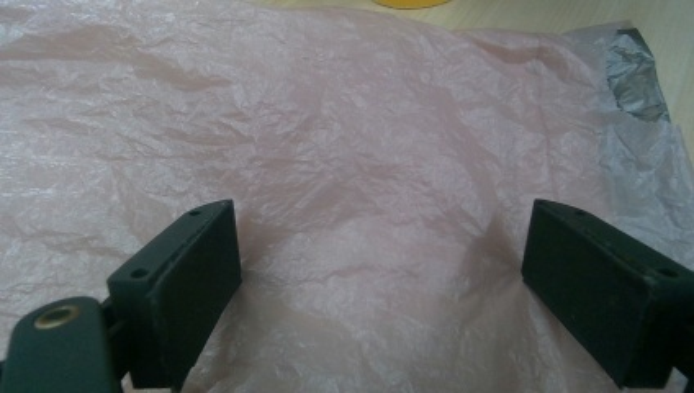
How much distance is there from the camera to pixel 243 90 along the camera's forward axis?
0.133 m

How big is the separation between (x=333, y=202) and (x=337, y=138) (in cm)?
2.4

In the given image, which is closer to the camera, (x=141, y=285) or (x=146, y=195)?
(x=141, y=285)

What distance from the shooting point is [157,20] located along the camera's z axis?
0.154 m

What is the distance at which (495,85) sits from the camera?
0.137 meters

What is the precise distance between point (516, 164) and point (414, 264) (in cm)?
5.2

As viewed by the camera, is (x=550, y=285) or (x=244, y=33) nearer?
(x=550, y=285)

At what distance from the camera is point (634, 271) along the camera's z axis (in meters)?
0.062

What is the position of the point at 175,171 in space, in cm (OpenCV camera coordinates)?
(-5.7, -0.8, 11.9)

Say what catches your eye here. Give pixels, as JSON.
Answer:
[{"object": "pink film", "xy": [369, 164]}]

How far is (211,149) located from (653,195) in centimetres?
14.7

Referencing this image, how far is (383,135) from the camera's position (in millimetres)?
124

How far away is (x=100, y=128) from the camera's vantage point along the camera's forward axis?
0.125 m

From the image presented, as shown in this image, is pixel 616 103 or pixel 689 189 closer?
pixel 689 189

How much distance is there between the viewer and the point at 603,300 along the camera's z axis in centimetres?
6.8

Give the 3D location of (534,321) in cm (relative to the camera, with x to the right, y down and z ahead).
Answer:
(4.8, 3.2, 8.9)

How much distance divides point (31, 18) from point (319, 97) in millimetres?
134

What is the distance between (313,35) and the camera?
0.150 meters
